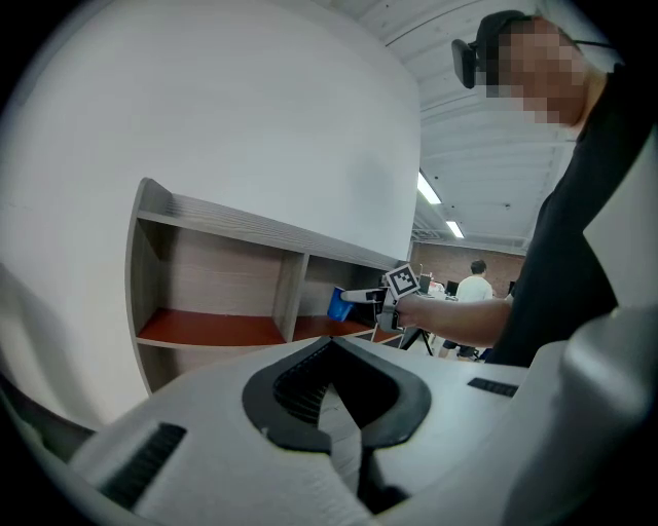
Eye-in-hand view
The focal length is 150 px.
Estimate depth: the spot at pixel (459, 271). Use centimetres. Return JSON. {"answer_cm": 373.4}
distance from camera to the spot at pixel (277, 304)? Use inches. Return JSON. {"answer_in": 15.5}
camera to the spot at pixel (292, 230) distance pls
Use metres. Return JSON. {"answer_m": 0.406}
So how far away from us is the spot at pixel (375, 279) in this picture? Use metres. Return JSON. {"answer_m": 0.525}
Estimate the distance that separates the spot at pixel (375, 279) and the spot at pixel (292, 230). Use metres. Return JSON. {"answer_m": 0.322}
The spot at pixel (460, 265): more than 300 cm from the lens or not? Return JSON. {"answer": true}
